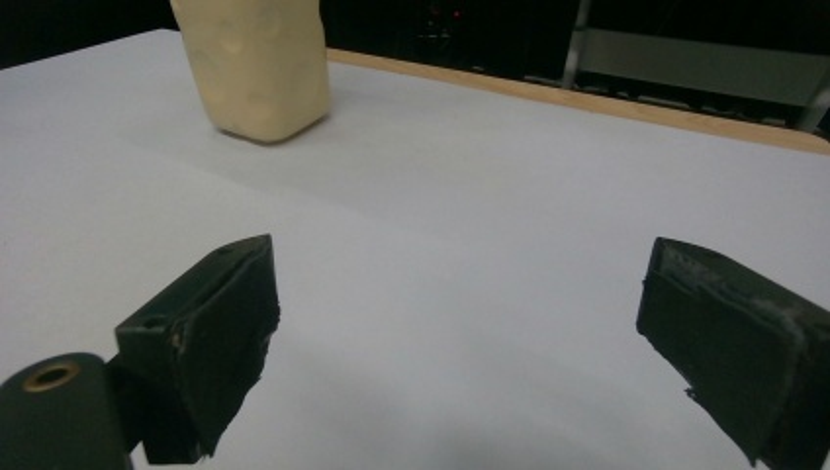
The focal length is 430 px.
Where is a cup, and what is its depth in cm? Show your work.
Position in the image: (259, 65)
Endpoints: (192, 72), (327, 72)
Size in the image = 327 - 192 = 135 px
Actual size ≈ 9.9 cm
Depth = focal length * actual size / size in the image = 430 * 9.9 / 135 = 31.5 cm
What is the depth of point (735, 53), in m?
1.35
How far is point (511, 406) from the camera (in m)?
0.17
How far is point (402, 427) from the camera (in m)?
0.16
